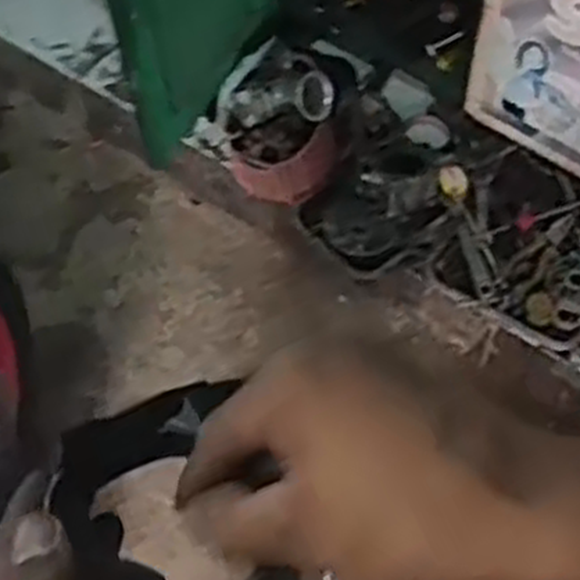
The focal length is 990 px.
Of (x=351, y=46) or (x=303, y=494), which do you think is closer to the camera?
(x=303, y=494)

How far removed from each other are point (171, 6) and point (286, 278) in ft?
1.589

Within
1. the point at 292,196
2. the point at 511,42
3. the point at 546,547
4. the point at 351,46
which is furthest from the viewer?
the point at 351,46

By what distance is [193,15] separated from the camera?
1.393 metres

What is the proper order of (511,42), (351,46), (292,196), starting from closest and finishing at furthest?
1. (511,42)
2. (292,196)
3. (351,46)

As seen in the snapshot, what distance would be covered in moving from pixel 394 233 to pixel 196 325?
1.143 ft

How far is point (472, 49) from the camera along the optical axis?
1467mm

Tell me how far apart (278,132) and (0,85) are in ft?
2.148

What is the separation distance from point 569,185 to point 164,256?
65.6cm

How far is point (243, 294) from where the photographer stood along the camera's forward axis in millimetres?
1590

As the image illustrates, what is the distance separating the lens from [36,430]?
1392 mm

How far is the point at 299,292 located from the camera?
160.9 cm

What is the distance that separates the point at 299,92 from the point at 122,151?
430 millimetres

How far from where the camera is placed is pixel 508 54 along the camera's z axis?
1364mm

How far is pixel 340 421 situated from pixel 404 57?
1.421 m

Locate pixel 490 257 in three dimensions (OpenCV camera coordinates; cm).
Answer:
(29.6, -4.8, 144.3)

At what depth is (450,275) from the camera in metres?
1.437

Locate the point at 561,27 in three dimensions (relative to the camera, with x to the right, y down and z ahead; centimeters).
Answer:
(35.8, -34.7, 126.9)

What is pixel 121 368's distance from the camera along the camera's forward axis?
1596mm

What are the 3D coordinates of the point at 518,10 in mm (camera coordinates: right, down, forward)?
(306, -375, 1294)

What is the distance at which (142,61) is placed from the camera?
135.4 centimetres

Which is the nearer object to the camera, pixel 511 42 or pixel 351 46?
pixel 511 42

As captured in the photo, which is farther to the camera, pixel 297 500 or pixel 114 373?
pixel 114 373
